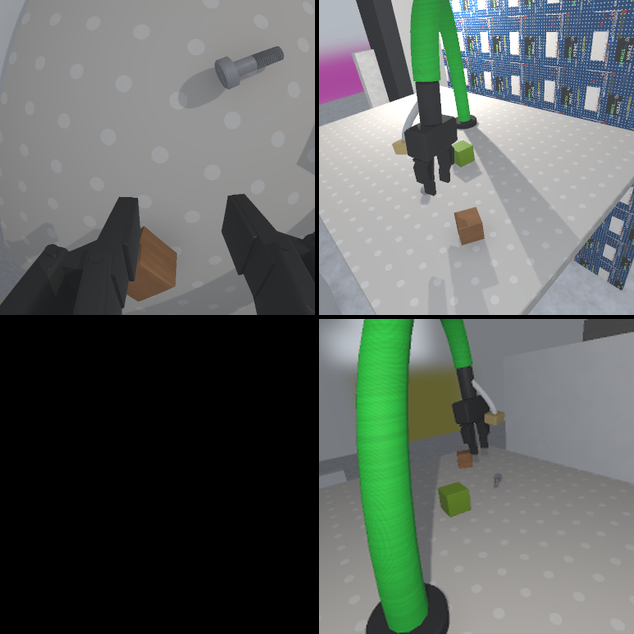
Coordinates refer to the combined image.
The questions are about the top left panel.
What vertical jog, in the tool frame, puts the fingertips in line with the bolt located at 245,65? (in inches) No need to be exact. Say it as you would aloud. three inches up
What vertical jog, in the tool frame, puts the fingertips in line with the cube located at 152,267? (in inches) No need to be exact. Say it as you would aloud. three inches down
How far does the TCP still need to travel forward to reach the level of the bolt located at 245,65? (in inches) No need to be exact. Say it as you would aloud. two inches
lateral offset of the bolt located at 245,65 from the gripper fingers? (in inches) No need to be exact. Say it as you would aloud. two inches right
how far forward must the claw go to be level with the cube located at 152,267
(in inches) No need to be exact. Say it as you would aloud. one inch
